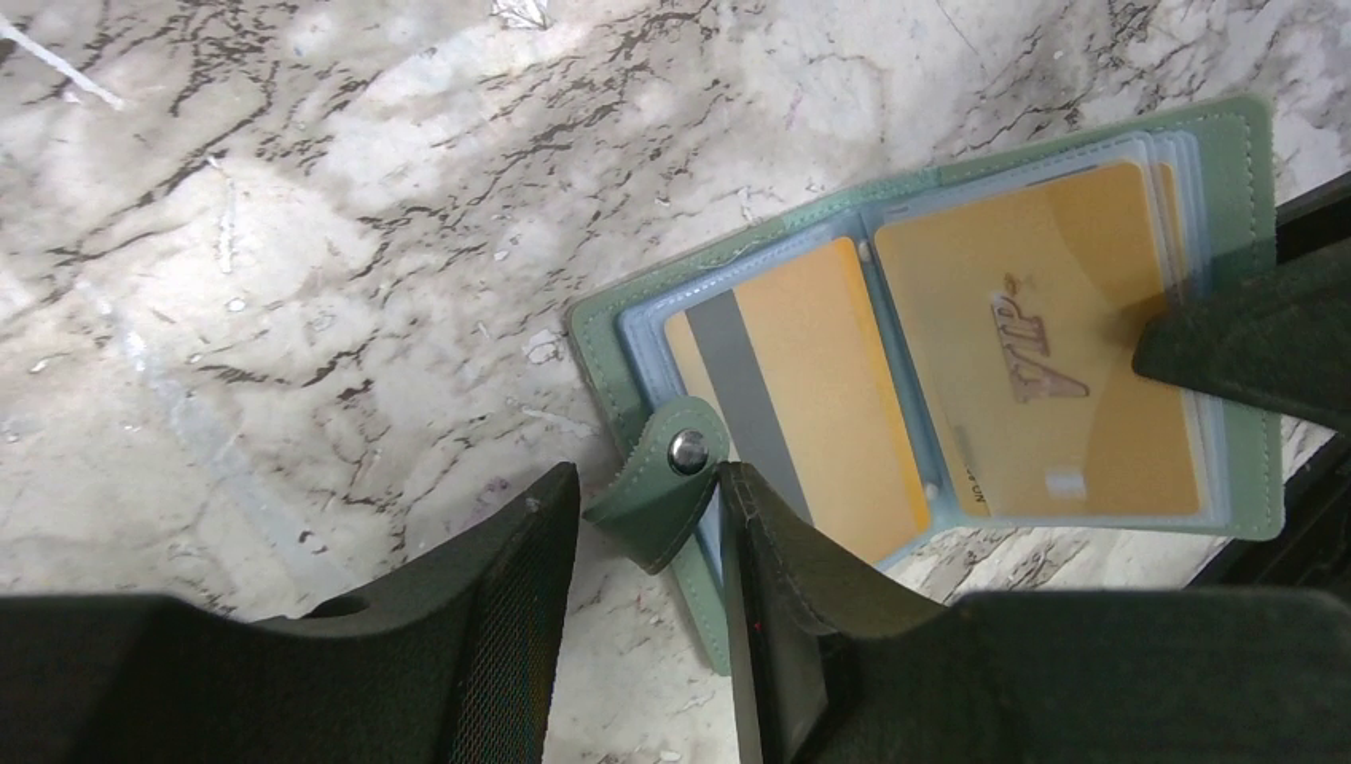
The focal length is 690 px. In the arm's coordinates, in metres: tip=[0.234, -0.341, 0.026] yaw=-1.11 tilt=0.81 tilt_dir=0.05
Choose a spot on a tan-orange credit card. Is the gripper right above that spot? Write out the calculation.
Tan-orange credit card: at (1025, 274)
Spot straight below the gripper: (648, 476)
Error right in the image ≈ 0.079 m
Error up in the image ≈ 0.043 m
Image right, in the arm's axes = (cos(yaw), sin(yaw)) = (cos(-1.11), sin(-1.11)) = (0.445, -0.896)
Image up, in the arm's axes = (-sin(yaw), cos(yaw)) = (0.896, 0.445)
Move = error right × image right + error up × image up = 0.079 × (0.445, -0.896) + 0.043 × (0.896, 0.445) = (0.074, -0.052) m
Target = tip + move = (0.234, -0.341) + (0.074, -0.052) = (0.308, -0.393) m
Length of the move = √(0.074² + (-0.052)²) = 0.090 m
Lined up (within 0.02 m)? 0.090 ≥ 0.02, so no
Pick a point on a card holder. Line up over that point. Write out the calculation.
Card holder: at (706, 327)
Spot straight below the gripper: (648, 476)
Error right in the image ≈ 0.017 m
Error up in the image ≈ 0.032 m
Image right, in the arm's axes = (cos(yaw), sin(yaw)) = (cos(-1.11), sin(-1.11)) = (0.445, -0.896)
Image up, in the arm's axes = (-sin(yaw), cos(yaw)) = (0.896, 0.445)
Move = error right × image right + error up × image up = 0.017 × (0.445, -0.896) + 0.032 × (0.896, 0.445) = (0.036, -0.001) m
Target = tip + move = (0.234, -0.341) + (0.036, -0.001) = (0.270, -0.342) m
Length of the move = √(0.036² + (-0.001)²) = 0.036 m
Lined up to begin with (within 0.02 m)? 0.036 ≥ 0.02, so no
